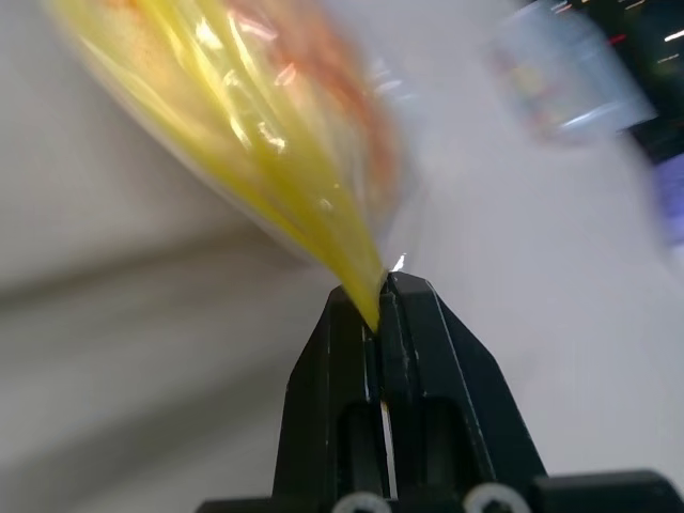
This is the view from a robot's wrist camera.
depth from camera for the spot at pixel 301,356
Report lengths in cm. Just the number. 6.9
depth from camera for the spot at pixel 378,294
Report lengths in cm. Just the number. 7.8
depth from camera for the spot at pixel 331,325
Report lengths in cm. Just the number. 7.2
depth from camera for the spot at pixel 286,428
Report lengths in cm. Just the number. 6.2
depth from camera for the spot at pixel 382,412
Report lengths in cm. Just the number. 6.4
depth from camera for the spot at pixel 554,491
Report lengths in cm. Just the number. 5.1
